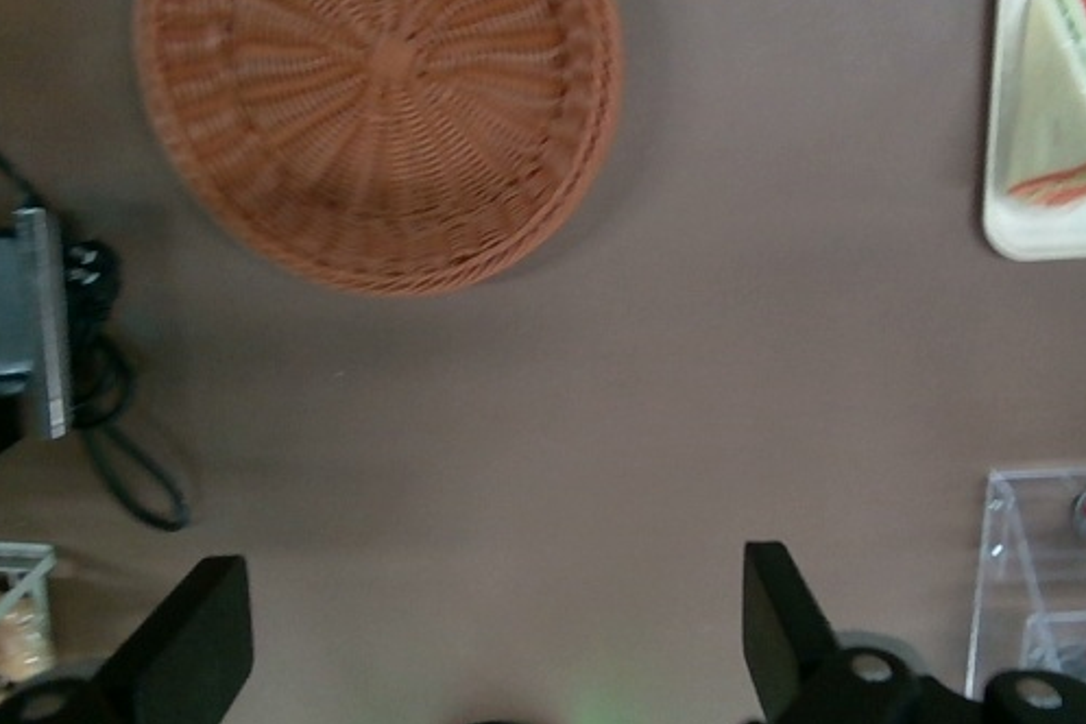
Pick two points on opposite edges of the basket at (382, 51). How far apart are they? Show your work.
True size: about 29.0 cm
Opposite edges: (138, 45), (618, 45)
Size in pixels = 618 - 138 = 480 px
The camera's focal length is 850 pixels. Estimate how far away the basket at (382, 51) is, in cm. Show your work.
Depth = focal length * true size / size in pixels = 850 * 29.0 / 480 = 51.4 cm
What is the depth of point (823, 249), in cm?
60.0
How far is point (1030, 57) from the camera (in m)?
0.554
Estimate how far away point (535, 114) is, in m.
0.555
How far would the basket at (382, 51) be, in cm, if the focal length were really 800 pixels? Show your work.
Depth = focal length * true size / size in pixels = 800 * 29.0 / 480 = 48.3 cm
